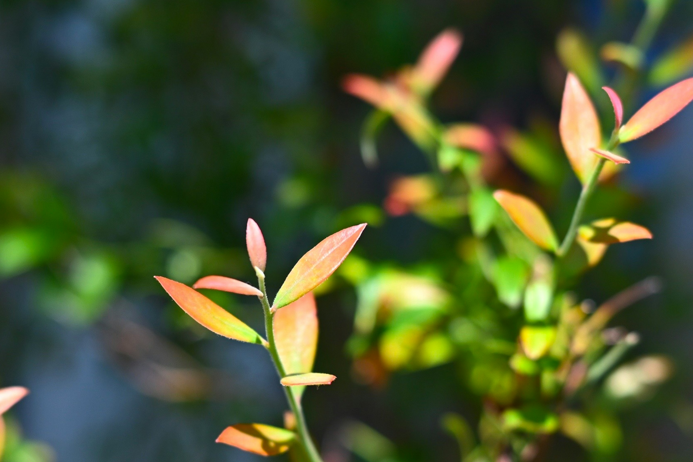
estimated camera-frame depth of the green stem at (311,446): 15.4 cm
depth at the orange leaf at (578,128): 15.6 cm
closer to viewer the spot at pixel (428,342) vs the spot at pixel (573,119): The spot at pixel (573,119)
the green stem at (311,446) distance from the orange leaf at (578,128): 6.0 cm
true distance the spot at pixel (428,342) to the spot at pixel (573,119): 6.9 cm
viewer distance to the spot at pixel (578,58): 21.5 cm
